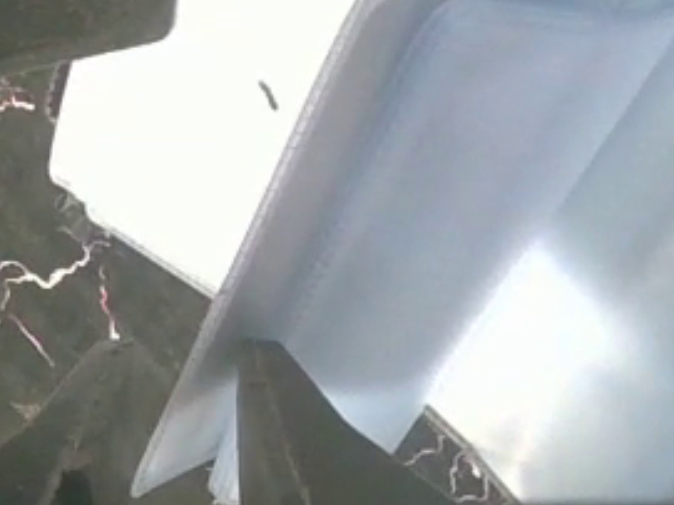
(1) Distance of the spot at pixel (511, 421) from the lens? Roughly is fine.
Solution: 19 centimeters
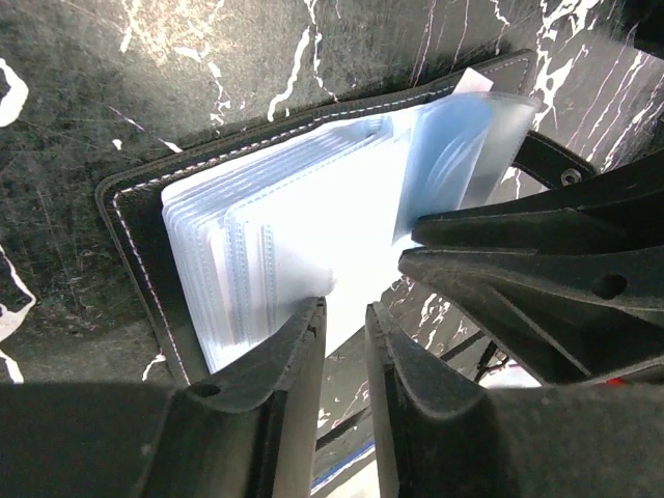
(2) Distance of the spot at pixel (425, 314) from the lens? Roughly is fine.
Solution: 29 centimeters
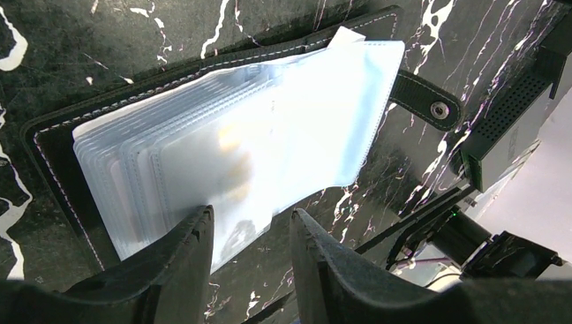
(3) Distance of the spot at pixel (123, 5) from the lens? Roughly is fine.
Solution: 10 centimeters
